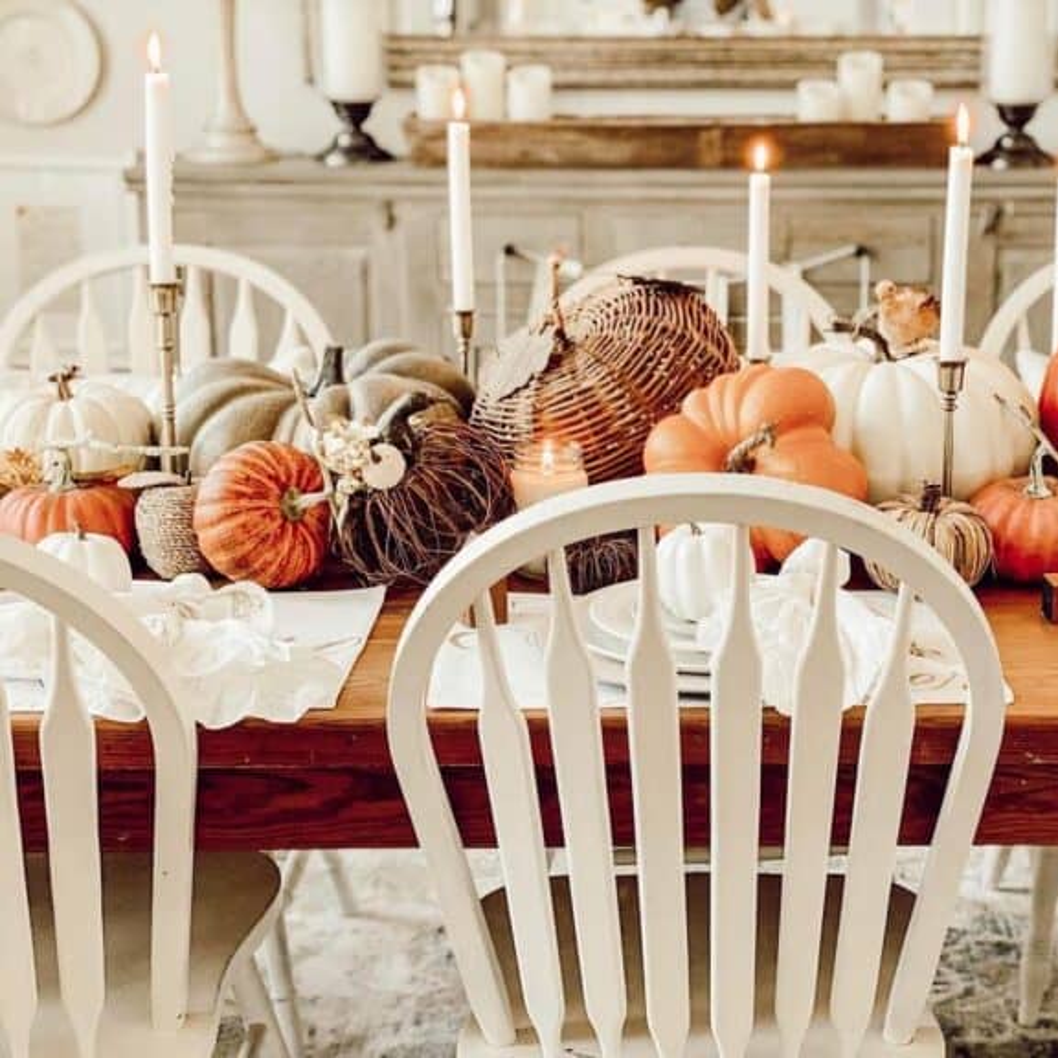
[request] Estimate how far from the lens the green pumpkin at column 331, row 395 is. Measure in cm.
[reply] 272.9 centimeters
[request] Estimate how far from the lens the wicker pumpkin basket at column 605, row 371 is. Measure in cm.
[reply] 269.1 centimeters
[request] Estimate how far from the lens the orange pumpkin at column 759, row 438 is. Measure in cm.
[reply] 253.1 centimeters
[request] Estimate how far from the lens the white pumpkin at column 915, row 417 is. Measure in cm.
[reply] 268.4 centimeters
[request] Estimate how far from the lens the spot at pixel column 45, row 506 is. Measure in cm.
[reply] 260.4 centimeters
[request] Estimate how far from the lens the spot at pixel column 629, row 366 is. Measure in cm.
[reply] 270.2 centimeters
